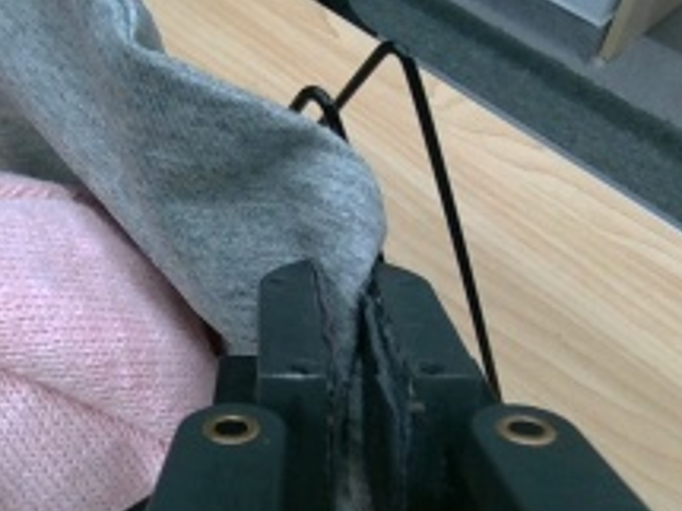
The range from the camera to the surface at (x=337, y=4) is 1411 mm.
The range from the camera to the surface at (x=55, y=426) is 102 mm.
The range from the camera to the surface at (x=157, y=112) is 95 mm.
